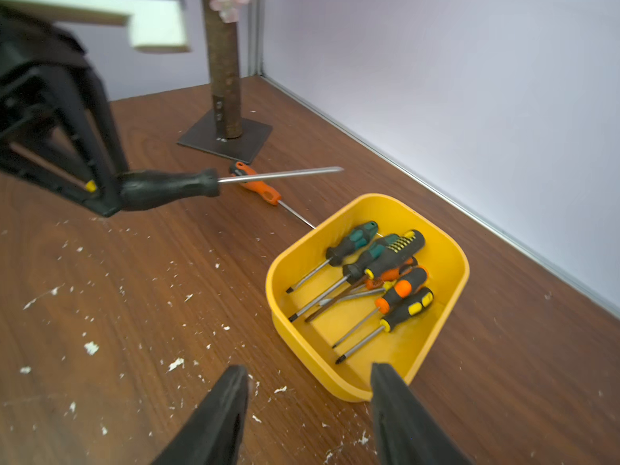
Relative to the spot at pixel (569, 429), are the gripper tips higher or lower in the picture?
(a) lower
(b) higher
b
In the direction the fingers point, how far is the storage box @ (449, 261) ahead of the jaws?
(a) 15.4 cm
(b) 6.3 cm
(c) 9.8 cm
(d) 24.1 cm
d
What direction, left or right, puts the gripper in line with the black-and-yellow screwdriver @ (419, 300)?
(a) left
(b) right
b
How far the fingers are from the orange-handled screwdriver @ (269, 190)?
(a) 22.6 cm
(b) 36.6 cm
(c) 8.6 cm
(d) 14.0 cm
b
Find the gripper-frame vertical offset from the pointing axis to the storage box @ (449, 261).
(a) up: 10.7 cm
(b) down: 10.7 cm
b
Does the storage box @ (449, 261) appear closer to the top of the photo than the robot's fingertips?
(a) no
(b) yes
b
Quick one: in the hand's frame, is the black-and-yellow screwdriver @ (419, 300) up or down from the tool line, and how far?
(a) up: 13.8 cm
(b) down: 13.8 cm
b
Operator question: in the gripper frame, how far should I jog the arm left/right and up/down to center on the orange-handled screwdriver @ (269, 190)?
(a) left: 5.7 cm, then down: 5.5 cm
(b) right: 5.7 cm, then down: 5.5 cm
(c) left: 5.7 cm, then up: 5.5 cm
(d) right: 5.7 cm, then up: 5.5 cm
a
